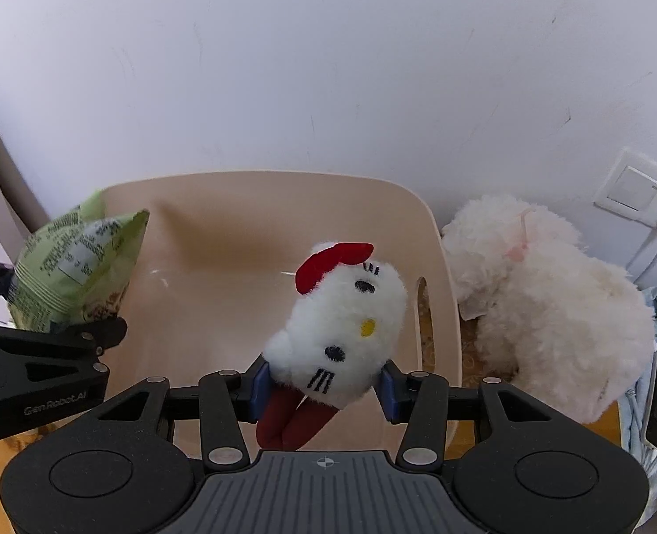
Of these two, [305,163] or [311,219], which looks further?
[305,163]

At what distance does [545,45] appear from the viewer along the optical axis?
17.3 centimetres

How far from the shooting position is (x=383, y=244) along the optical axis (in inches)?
9.91

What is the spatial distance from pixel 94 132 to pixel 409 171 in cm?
32.1

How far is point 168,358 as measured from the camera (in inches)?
9.73

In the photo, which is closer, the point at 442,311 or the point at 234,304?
the point at 442,311

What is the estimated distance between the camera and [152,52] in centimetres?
19.8

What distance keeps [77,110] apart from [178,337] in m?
0.255

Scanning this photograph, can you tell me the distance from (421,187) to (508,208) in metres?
0.088

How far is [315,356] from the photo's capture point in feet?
0.349

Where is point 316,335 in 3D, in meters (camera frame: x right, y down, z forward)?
(-0.004, 0.023, 0.108)

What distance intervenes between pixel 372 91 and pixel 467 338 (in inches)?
9.04

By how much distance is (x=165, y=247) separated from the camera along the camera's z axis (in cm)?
26.3

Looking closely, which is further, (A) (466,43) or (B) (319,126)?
(B) (319,126)

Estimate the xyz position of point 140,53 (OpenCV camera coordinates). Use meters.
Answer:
(-0.156, -0.182, 0.196)

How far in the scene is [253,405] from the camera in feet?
0.289

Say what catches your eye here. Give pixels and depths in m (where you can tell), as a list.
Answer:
- wall socket (636, 191)
- small white plush toy (341, 323): 0.108 m
- larger fluffy white plush (543, 310): 0.191 m
- plain white wall (327, 85): 0.230 m
- beige plastic bin (247, 222): 0.249 m

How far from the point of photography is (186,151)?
277mm
